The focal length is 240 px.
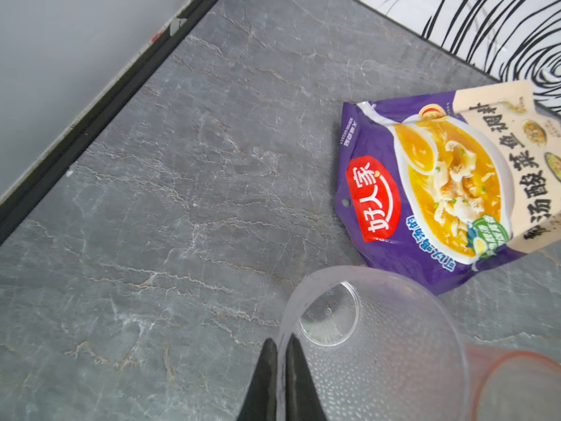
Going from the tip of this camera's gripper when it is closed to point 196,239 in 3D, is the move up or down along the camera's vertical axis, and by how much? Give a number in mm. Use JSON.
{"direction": "up", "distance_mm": 31}

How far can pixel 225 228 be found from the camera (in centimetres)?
19.1

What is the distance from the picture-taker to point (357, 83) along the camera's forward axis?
25.2cm

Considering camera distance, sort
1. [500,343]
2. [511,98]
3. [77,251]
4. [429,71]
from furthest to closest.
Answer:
[429,71] > [511,98] > [500,343] > [77,251]

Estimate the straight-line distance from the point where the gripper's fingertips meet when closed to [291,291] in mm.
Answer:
91

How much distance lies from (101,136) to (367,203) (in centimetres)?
23.2

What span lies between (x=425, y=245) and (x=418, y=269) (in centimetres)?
2.1

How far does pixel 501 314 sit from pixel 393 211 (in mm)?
126

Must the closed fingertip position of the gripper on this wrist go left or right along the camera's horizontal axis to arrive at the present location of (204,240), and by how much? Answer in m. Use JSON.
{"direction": "left", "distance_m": 0.060}

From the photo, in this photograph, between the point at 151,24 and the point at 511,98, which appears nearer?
the point at 511,98

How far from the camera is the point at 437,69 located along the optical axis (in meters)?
0.275

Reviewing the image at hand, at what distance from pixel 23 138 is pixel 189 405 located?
0.254 metres

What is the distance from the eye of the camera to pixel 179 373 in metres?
0.159

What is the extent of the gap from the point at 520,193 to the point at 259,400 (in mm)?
267

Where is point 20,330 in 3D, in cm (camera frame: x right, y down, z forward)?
(-17.0, 7.3, 15.5)

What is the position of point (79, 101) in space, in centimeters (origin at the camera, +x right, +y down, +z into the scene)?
(-20.3, -10.3, 24.1)

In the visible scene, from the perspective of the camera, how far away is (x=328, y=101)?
9.44 inches

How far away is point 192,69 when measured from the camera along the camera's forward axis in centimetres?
22.9

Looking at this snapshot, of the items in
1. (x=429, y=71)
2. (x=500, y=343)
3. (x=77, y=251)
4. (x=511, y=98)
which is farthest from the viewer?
(x=429, y=71)

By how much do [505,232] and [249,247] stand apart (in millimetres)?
222

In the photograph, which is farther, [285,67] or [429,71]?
[429,71]

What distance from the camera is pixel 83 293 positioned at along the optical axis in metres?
0.165

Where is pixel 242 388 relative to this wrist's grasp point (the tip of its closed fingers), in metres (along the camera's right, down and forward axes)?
(-0.026, 0.063, 0.068)

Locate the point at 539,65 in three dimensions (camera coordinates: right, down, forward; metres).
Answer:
(0.320, -0.167, 0.290)

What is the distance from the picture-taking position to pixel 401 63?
0.269 metres

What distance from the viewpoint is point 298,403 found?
61mm

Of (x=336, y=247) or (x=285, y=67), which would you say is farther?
(x=285, y=67)
